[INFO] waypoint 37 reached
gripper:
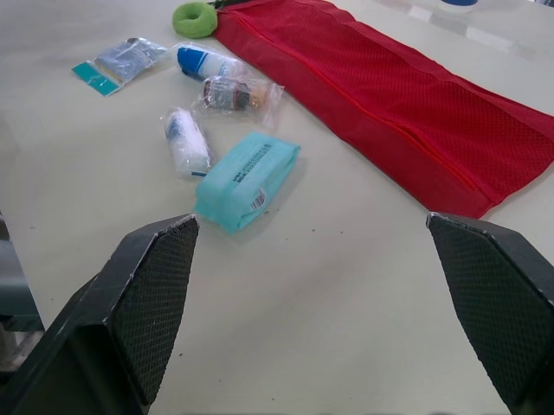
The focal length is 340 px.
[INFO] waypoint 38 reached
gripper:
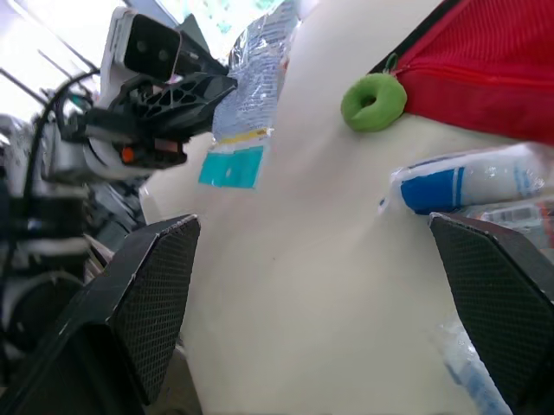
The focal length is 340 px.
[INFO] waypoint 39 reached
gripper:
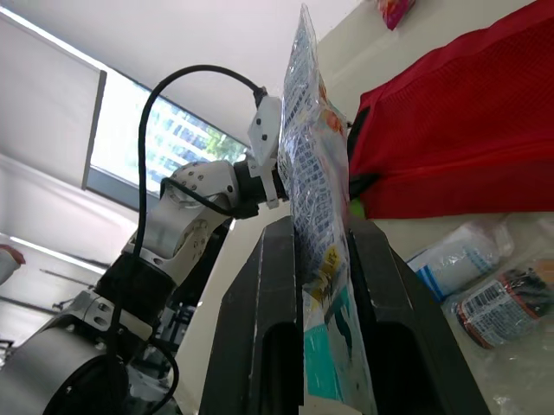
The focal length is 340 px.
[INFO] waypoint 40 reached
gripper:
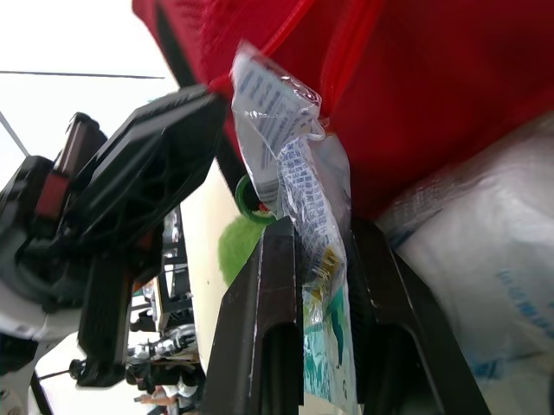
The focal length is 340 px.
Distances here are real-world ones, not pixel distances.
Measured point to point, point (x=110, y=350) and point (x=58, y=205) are 56 mm apart.
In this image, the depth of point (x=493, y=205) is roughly 70 mm.
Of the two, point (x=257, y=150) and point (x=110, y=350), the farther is point (x=110, y=350).
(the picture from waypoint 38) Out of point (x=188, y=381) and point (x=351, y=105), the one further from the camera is point (x=351, y=105).
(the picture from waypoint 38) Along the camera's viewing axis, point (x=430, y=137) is 268 mm out.
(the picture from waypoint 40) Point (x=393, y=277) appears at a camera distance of 64 mm.
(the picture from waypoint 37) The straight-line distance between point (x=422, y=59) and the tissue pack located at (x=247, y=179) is 287 mm.
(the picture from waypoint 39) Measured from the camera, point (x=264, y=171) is 309 mm away.
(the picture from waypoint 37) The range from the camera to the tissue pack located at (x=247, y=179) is 252 mm.
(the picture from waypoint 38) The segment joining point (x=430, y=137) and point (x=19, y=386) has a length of 283 mm.
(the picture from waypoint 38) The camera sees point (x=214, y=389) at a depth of 263 mm.
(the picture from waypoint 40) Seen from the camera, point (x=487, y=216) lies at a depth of 70 mm.
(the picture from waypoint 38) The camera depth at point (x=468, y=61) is 268 mm.
